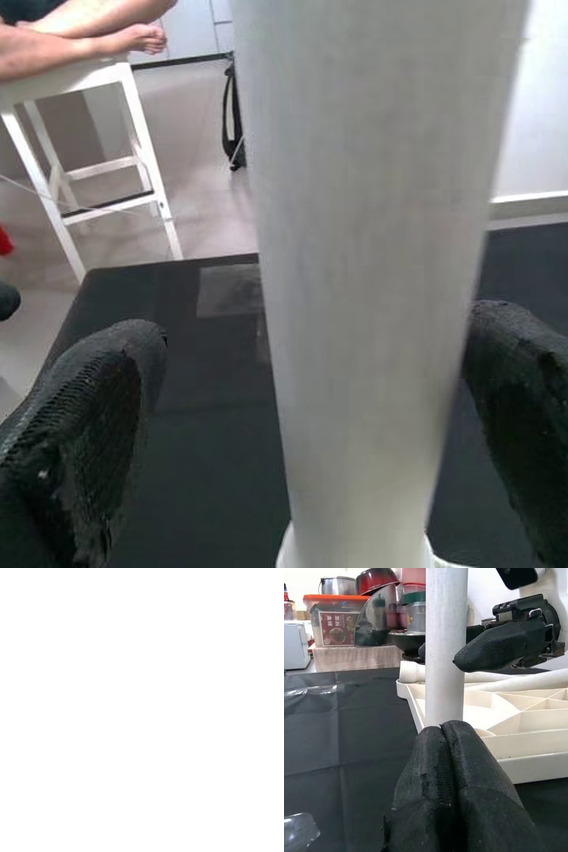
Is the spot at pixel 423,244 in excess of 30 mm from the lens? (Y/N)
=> Y.
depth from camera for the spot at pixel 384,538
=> 98 mm.
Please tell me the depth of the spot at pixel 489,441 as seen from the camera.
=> 85 mm.
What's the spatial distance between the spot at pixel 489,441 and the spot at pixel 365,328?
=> 36 mm.
